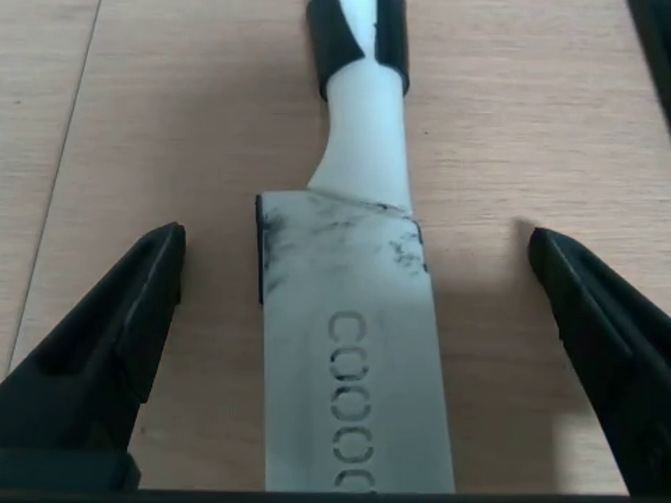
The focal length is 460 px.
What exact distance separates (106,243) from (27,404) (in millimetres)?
81

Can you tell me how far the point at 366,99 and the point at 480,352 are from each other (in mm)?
82

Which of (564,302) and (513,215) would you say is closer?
(564,302)

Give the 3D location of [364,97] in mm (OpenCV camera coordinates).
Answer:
(9, -47, 140)

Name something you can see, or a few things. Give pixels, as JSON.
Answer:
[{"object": "blade", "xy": [350, 348]}]

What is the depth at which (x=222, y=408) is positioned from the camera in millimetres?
121

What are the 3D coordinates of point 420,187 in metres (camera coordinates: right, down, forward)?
(0.028, -0.021, 0.152)

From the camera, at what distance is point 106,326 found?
8.7 cm

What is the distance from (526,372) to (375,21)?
4.68 inches

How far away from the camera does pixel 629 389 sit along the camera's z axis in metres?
0.084

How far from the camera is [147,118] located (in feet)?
0.531

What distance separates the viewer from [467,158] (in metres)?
0.156

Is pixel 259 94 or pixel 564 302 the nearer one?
pixel 564 302

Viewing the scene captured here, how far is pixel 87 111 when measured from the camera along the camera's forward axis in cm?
16.2

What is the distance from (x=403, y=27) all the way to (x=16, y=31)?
15.3 cm

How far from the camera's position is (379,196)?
12.7 centimetres

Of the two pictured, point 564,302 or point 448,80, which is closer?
point 564,302

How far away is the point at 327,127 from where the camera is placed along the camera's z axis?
0.527ft
